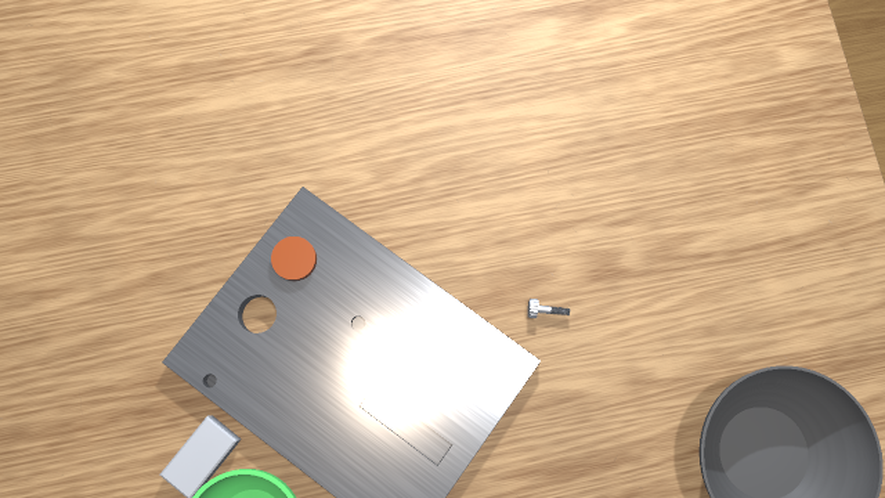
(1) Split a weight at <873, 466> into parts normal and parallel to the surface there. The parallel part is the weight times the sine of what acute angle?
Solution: 73°
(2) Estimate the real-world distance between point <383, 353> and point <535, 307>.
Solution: 11.6 cm
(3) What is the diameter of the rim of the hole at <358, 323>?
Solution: 1.1 cm
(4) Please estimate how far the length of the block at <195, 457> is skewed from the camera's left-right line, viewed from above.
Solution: 52°
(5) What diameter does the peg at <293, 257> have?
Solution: 3.2 cm
